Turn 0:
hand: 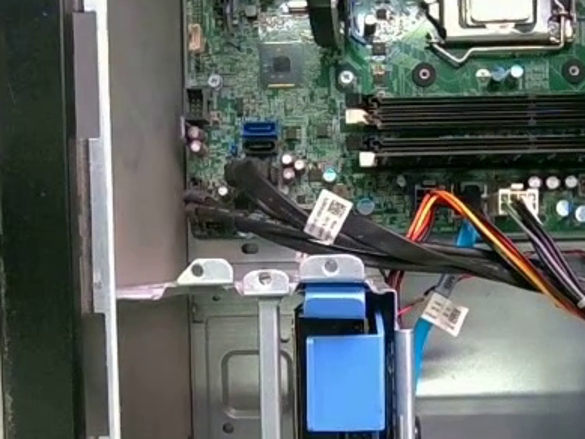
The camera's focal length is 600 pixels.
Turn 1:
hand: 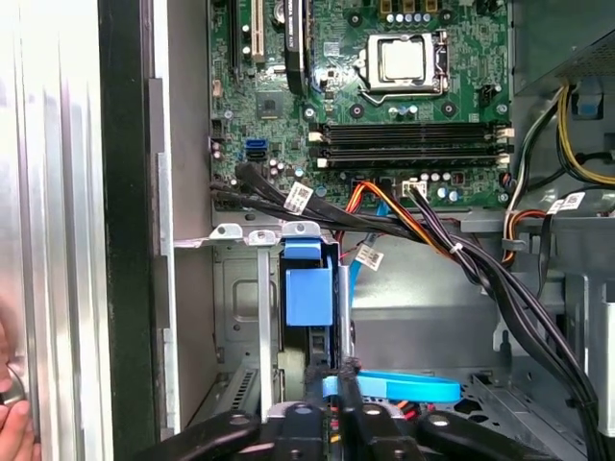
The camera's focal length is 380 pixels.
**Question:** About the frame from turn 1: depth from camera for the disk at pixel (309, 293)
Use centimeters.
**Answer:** 17.4 centimeters.

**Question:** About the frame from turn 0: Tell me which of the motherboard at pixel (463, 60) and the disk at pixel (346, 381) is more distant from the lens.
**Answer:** The motherboard.

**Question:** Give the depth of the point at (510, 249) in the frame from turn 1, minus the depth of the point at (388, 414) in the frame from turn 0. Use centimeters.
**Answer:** 12.4 centimeters.

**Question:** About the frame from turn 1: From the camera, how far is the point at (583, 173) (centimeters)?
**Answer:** 27.5 centimeters.

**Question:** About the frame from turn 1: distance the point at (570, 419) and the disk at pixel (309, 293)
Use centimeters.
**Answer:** 20.8 centimeters.

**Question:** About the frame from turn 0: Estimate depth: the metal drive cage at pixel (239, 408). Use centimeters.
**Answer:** 31.3 centimeters.

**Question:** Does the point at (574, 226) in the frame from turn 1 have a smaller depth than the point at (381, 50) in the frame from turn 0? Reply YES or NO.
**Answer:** YES.

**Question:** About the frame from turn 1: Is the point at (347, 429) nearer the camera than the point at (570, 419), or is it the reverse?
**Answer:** The point at (347, 429).

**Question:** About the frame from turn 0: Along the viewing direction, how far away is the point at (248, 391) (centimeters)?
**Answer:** 31.3 centimeters.

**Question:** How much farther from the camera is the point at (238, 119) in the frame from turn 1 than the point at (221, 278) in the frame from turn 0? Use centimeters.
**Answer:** 15.1 centimeters.

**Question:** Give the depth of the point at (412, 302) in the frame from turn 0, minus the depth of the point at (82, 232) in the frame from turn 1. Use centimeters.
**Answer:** -7.5 centimeters.

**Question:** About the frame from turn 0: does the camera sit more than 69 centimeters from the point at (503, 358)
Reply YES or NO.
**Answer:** NO.

